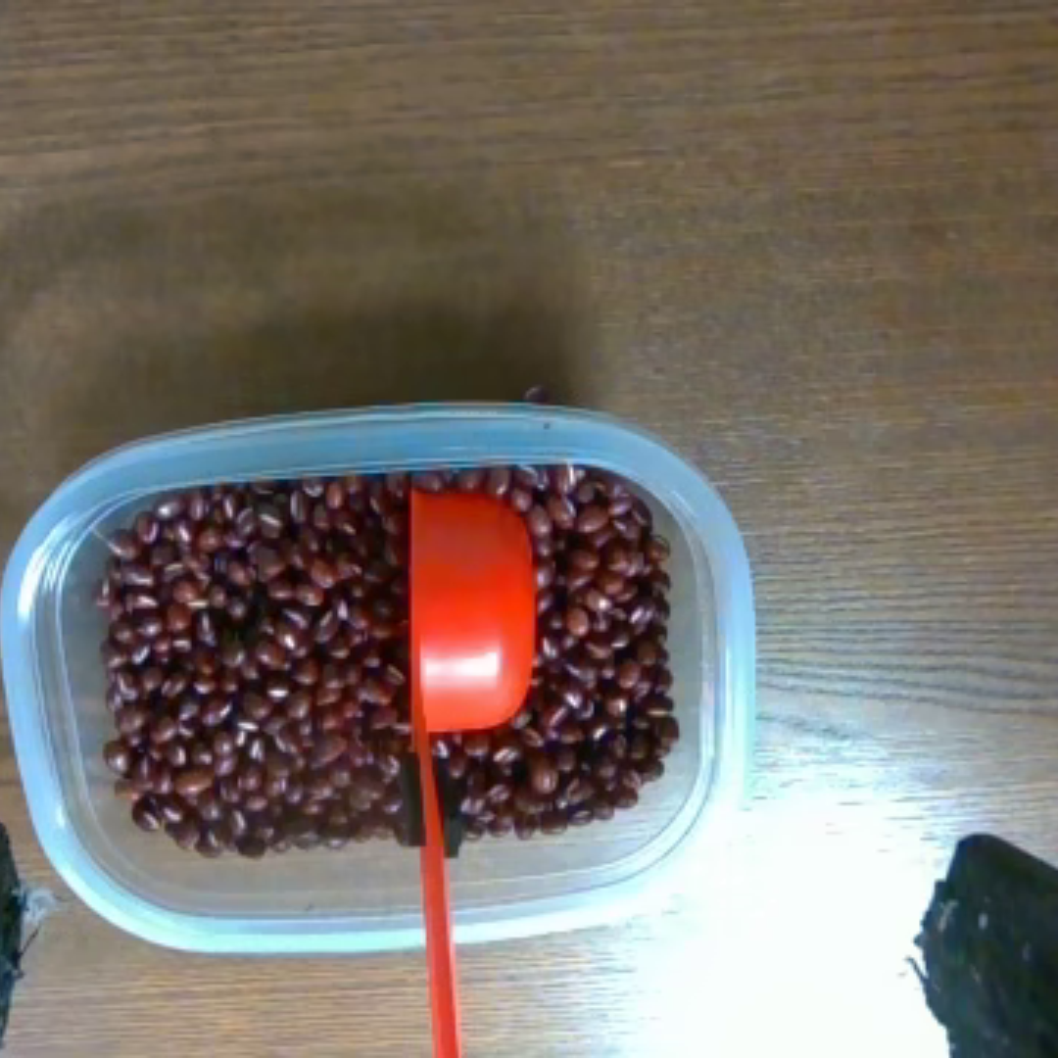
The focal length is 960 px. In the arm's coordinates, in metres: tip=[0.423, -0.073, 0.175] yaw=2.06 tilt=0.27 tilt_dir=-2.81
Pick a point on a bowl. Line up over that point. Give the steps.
Bowl: at (310, 900)
Going straight down, the gripper lands at: (467, 607)
Error right in the picture ≈ -0.036 m
Error up in the picture ≈ -0.074 m
Picture right, in the arm's axes = (cos(yaw), sin(yaw)) = (cos(2.06), sin(2.06)) = (-0.470, 0.883)
Picture up, in the arm's axes = (-sin(yaw), cos(yaw)) = (-0.883, -0.470)
Move = error right × picture right + error up × picture up = -0.036 × (-0.470, 0.883) + (-0.074) × (-0.883, -0.470) = (0.082, 0.003) m
New position = tip + move = (0.423, -0.073) + (0.082, 0.003) = (0.505, -0.070) m
Distance to move = √(0.082² + 0.003²) = 0.082 m
Already lined up (within 0.02 m)? 0.082 ≥ 0.02, so no
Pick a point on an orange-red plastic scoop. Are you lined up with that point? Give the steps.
Orange-red plastic scoop: at (474, 562)
Going straight down, the gripper lands at: (467, 607)
Error right in the picture ≈ 0.002 m
Error up in the picture ≈ 0.009 m
Picture right, in the arm's axes = (cos(yaw), sin(yaw)) = (cos(2.06), sin(2.06)) = (-0.470, 0.883)
Picture up, in the arm's axes = (-sin(yaw), cos(yaw)) = (-0.883, -0.470)
Move = error right × picture right + error up × picture up = 0.002 × (-0.470, 0.883) + 0.009 × (-0.883, -0.470) = (-0.009, -0.002) m
New position = tip + move = (0.423, -0.073) + (-0.009, -0.002) = (0.414, -0.075) m
Distance to move = √((-0.009)² + (-0.002)²) = 0.009 m
Lined up (within 0.02 m)? 0.009 < 0.02, so yes
